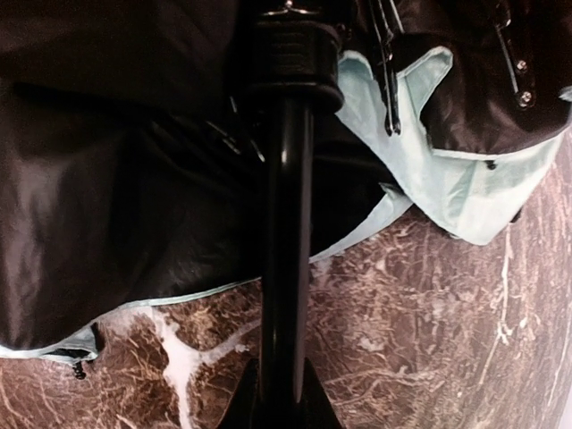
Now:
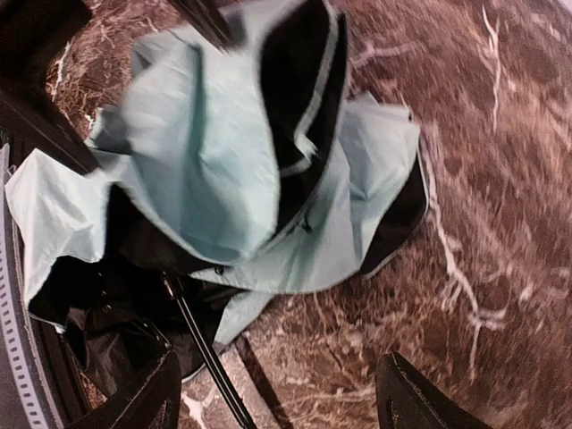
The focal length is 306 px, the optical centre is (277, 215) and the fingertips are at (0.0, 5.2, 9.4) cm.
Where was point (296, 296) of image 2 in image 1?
[412, 226]
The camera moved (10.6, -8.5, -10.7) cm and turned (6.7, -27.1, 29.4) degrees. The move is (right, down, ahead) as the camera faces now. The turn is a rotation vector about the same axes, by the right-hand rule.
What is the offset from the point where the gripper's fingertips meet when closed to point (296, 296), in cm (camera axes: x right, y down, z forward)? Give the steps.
Match in image 1: (412, 226)
Lens distortion: small
With the camera's turn undone = (412, 226) rotated by (-6.7, 27.1, -29.4) degrees = (635, 129)
Disparity in x = 635 − 296 = 339 px
Pixels from centre = 635 − 277 = 358 px
Depth = (focal length × move right − pixels from centre × move ahead) ÷ disparity = (306 × 10.6 − 358 × (-10.7)) ÷ 339 = (3243.6 − (-3830.6)) ÷ 339 = 7074.2 ÷ 339 = 20.9 cm
Right of the camera ≈ 1.3 cm
Down from the camera ≈ 5.7 cm
Offset = (right, down, depth) − fingertips = (1.3, 5.7, 20.9) − (0.0, 5.2, 9.4) = (1.3, 0.5, 11.5) cm
Between the fingers? no
